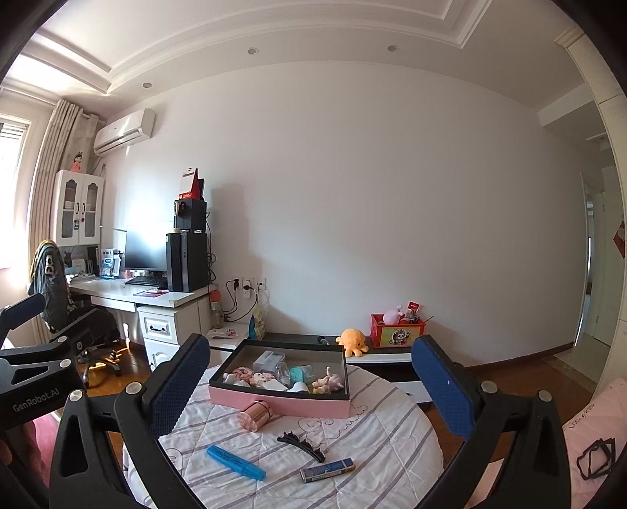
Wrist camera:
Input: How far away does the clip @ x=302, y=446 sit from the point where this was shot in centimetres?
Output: 31.4
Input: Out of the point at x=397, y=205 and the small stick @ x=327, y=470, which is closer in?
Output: small stick @ x=327, y=470
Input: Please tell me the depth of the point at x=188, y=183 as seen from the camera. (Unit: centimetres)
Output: 137.6
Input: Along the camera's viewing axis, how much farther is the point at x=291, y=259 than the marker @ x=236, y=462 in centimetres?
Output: 136.1
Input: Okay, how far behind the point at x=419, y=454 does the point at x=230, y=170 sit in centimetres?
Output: 133.9
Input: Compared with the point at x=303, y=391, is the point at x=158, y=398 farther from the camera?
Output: nope
